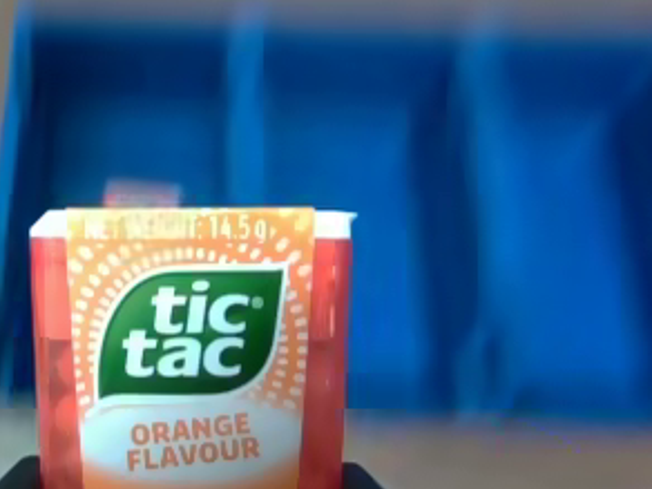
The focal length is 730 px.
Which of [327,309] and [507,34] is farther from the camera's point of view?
[507,34]

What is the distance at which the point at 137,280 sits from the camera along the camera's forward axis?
7.4 cm

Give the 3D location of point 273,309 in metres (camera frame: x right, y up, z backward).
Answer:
(-0.006, -0.007, -0.078)

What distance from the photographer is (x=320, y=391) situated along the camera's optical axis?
0.080 m

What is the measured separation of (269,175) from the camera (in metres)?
0.369

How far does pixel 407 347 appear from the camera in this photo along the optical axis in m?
0.352

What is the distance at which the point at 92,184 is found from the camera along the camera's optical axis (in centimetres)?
34.6

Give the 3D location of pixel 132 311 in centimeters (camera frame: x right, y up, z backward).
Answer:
(-2.0, -0.7, -7.4)

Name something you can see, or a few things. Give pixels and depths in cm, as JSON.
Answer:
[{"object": "blue tray", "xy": [550, 385], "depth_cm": 35.9}, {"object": "orange mint box", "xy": [193, 374], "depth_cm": 7.6}]

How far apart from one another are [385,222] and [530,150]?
8.9 centimetres

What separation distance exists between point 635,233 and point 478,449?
12.5cm

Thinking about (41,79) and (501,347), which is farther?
(41,79)

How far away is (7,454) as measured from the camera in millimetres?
299

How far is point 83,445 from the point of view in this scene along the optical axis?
0.074 m

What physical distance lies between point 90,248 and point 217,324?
0.052 feet

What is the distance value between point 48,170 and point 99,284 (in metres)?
0.284

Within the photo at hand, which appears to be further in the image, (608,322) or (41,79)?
(608,322)

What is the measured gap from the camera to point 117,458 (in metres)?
0.075
